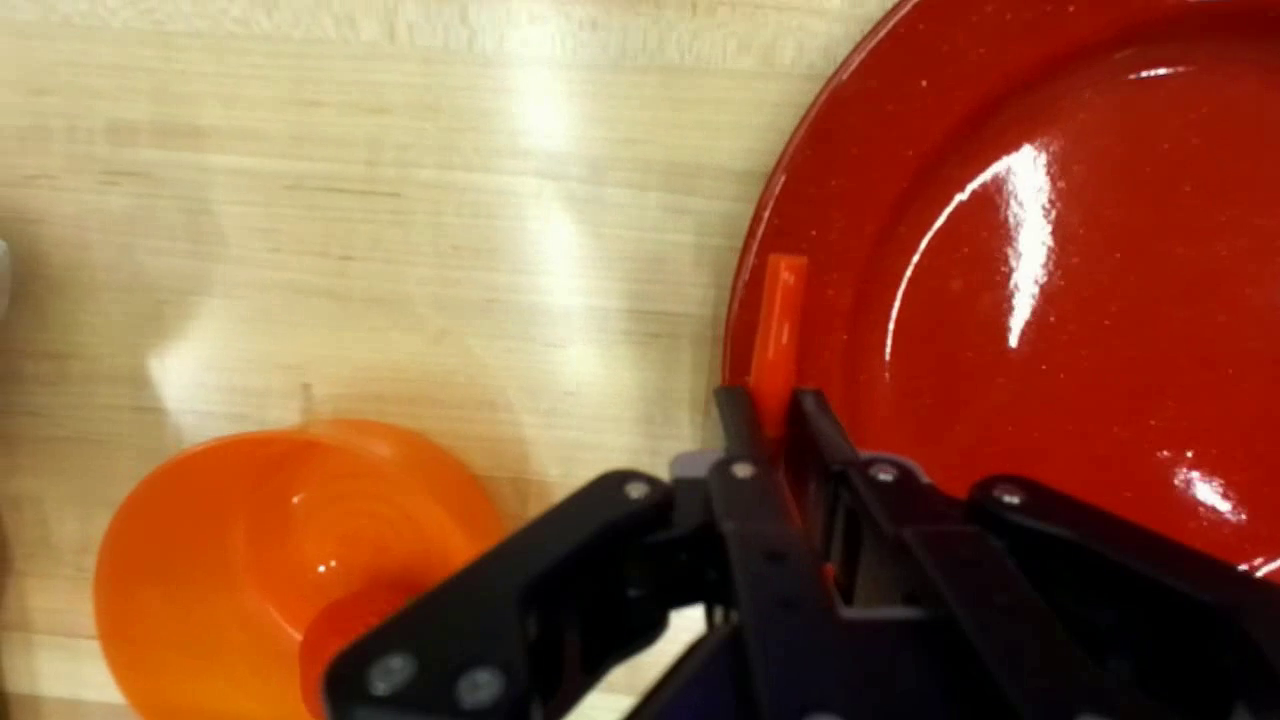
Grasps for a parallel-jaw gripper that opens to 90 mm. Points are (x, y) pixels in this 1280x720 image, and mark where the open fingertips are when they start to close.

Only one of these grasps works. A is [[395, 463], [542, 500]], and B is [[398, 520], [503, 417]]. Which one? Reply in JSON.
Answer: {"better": "B", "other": "slips"}

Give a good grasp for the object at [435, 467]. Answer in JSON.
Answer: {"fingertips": [[413, 495], [467, 431]]}

